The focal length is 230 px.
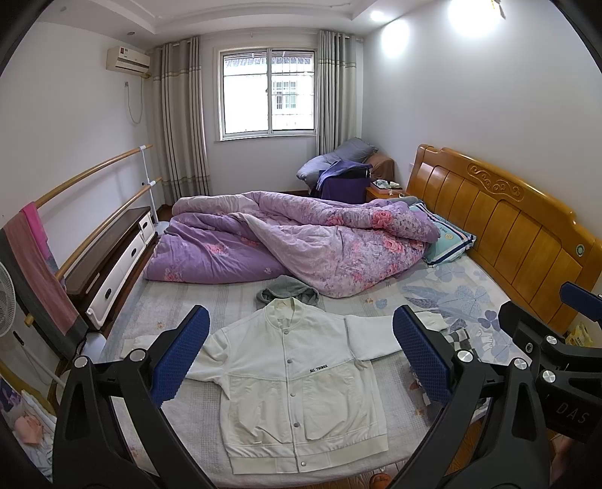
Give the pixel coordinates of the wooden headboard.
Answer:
[508,226]

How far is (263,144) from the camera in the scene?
299.1 centimetres

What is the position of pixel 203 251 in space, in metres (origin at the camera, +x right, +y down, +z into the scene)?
(-0.493, 0.038, 1.100)

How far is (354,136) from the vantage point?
3019mm

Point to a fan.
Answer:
[6,301]

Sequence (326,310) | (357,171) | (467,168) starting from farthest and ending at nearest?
(357,171), (467,168), (326,310)

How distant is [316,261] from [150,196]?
2246 mm

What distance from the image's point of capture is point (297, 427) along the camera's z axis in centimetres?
49.3

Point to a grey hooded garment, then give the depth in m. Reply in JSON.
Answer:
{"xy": [288, 292], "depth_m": 0.937}

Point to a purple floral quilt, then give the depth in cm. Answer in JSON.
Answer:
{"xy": [294, 241], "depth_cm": 107.0}

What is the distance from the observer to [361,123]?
2.947 m

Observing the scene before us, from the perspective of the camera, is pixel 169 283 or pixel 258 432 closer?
pixel 258 432

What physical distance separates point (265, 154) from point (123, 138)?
195.0 cm

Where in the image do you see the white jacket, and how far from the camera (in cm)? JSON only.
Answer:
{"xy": [297, 388], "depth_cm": 61.0}

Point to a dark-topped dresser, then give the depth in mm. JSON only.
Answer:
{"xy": [113, 256], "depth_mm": 1441}

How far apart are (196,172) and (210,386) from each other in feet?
9.649

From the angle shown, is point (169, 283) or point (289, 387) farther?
point (169, 283)

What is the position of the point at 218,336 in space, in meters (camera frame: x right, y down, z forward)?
(-0.299, 0.333, 0.748)

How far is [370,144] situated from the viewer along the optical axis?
2806 millimetres

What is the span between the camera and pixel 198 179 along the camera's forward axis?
9.581 ft

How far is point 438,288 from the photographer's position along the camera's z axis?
0.983 meters

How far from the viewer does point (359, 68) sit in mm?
2487

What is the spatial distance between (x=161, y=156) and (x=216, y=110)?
99.6cm
